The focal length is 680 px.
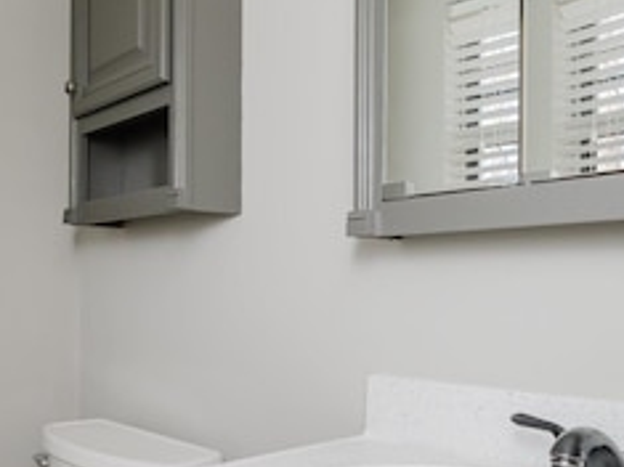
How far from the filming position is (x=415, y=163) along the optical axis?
116 cm

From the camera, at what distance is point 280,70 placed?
1408 millimetres

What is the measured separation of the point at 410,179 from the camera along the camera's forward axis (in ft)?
3.83

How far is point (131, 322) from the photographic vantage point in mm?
1683

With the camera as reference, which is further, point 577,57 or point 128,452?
point 128,452

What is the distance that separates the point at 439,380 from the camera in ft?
3.62

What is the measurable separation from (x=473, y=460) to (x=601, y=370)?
0.21 metres

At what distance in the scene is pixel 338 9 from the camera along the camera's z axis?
132cm

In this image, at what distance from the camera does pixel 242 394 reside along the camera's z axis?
140cm

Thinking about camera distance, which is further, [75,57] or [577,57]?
[75,57]

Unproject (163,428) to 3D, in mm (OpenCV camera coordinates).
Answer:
(-362, 471, 1554)

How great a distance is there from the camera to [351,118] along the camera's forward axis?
1.27m

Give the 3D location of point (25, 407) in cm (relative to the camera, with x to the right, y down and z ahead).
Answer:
(-78, 47, 170)

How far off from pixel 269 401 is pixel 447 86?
66 centimetres

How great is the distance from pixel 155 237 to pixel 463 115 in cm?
82

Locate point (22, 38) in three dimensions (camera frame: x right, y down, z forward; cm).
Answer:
(-79, -52, 180)

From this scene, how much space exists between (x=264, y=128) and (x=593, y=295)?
70 cm

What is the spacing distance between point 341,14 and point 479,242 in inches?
19.8

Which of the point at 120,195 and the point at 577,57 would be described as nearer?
the point at 577,57

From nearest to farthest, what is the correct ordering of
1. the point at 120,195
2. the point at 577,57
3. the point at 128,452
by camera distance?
the point at 577,57 < the point at 128,452 < the point at 120,195

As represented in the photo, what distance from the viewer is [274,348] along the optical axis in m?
1.36

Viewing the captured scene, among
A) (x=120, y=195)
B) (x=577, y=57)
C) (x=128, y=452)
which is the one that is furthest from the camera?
(x=120, y=195)

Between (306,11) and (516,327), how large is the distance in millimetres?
713
